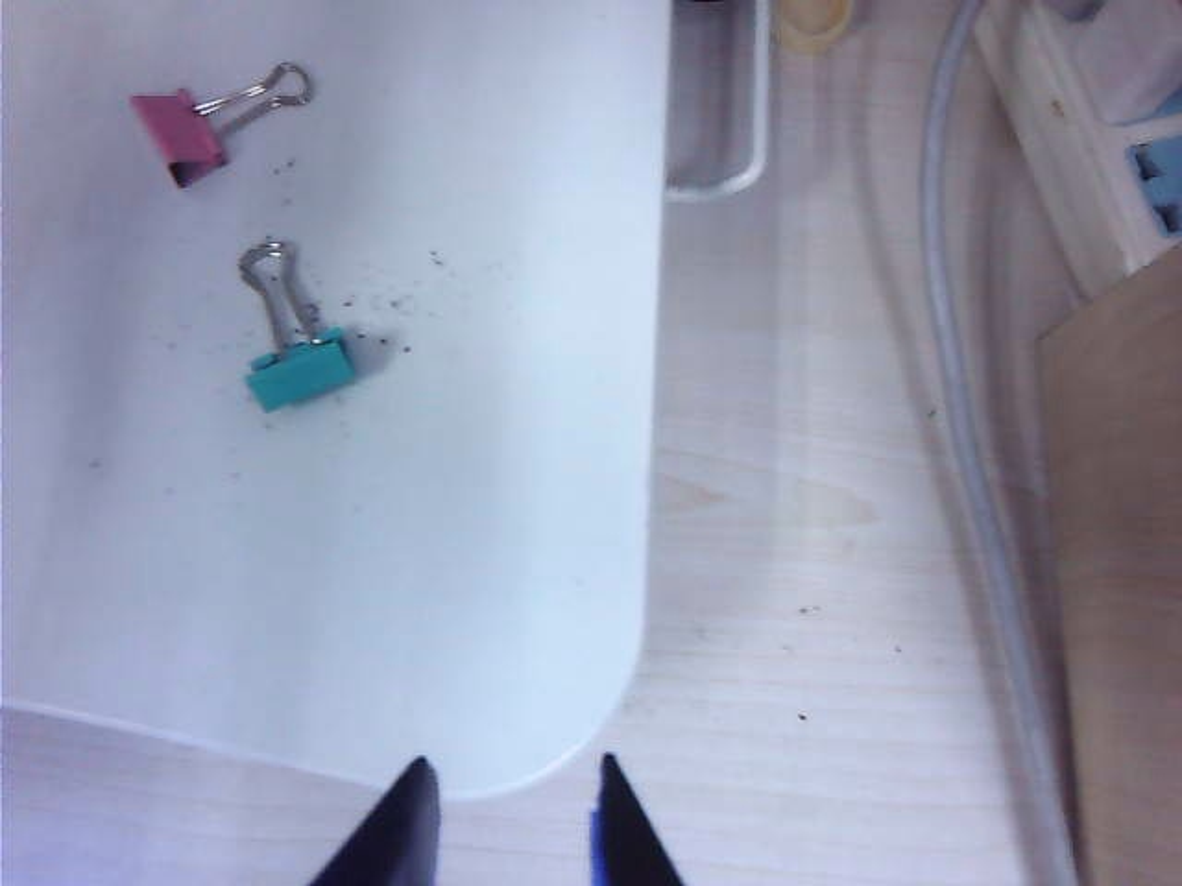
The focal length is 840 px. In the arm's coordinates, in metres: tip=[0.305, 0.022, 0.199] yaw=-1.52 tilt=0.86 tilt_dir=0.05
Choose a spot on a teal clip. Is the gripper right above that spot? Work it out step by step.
Teal clip: pixel (300, 371)
Going straight down, the gripper lands at: (566, 737)
Error right in the image ~ -0.073 m
Error up in the image ~ 0.090 m
Image right, in the arm's axes = (cos(yaw), sin(yaw)) = (cos(-1.52), sin(-1.52)) = (0.051, -0.999)
Image up, in the arm's axes = (-sin(yaw), cos(yaw)) = (0.999, 0.051)
Move = error right * image right + error up * image up = -0.073 * (0.051, -0.999) + 0.090 * (0.999, 0.051) = (0.086, 0.078) m
Goal = tip + move = (0.305, 0.022) + (0.086, 0.078) = (0.391, 0.100) m
Length of the move = sqrt(0.086**2 + 0.078**2) = 0.116 m
Lined up (within 0.02 m)? 0.116 >= 0.02, so no
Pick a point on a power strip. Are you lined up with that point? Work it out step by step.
Power strip: pixel (1109, 148)
Going straight down, the gripper lands at: (566, 737)
Error right in the image ~ 0.176 m
Error up in the image ~ 0.192 m
Image right, in the arm's axes = (cos(yaw), sin(yaw)) = (cos(-1.52), sin(-1.52)) = (0.051, -0.999)
Image up, in the arm's axes = (-sin(yaw), cos(yaw)) = (0.999, 0.051)
Move = error right * image right + error up * image up = 0.176 * (0.051, -0.999) + 0.192 * (0.999, 0.051) = (0.201, -0.166) m
Goal = tip + move = (0.305, 0.022) + (0.201, -0.166) = (0.506, -0.144) m
Length of the move = sqrt(0.201**2 + (-0.166)**2) = 0.261 m
Lined up (within 0.02 m)? 0.261 >= 0.02, so no
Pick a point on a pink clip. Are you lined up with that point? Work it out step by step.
Pink clip: pixel (178, 139)
Going straight down, the gripper lands at: (566, 737)
Error right in the image ~ -0.115 m
Error up in the image ~ 0.159 m
Image right, in the arm's axes = (cos(yaw), sin(yaw)) = (cos(-1.52), sin(-1.52)) = (0.051, -0.999)
Image up, in the arm's axes = (-sin(yaw), cos(yaw)) = (0.999, 0.051)
Move = error right * image right + error up * image up = -0.115 * (0.051, -0.999) + 0.159 * (0.999, 0.051) = (0.153, 0.123) m
Goal = tip + move = (0.305, 0.022) + (0.153, 0.123) = (0.458, 0.145) m
Length of the move = sqrt(0.153**2 + 0.123**2) = 0.196 m
Lined up (within 0.02 m)? 0.196 >= 0.02, so no
